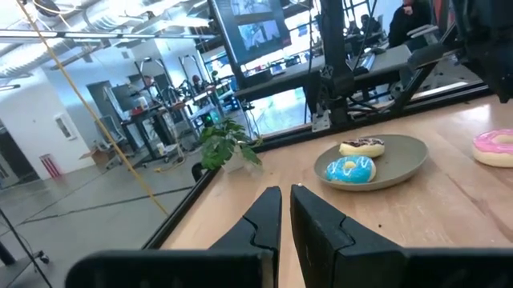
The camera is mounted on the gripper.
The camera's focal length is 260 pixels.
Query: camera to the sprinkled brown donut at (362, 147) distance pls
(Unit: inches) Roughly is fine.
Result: 19 in
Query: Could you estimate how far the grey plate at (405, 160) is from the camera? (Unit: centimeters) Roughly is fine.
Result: 45 cm
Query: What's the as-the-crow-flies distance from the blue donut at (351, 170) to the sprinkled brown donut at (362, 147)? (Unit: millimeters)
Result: 72 mm
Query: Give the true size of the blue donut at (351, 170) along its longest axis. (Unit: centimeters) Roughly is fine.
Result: 9 cm
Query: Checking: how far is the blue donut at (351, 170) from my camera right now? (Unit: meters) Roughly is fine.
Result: 0.44 m
